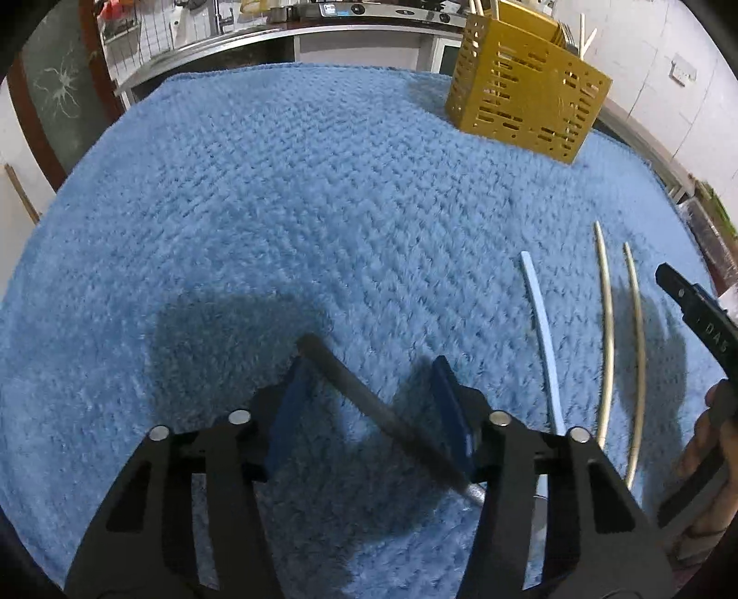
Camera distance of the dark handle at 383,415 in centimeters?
11.7 cm
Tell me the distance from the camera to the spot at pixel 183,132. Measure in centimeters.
22.0 cm
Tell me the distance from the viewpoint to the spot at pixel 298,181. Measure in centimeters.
18.3 cm
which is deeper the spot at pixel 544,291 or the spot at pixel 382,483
the spot at pixel 544,291
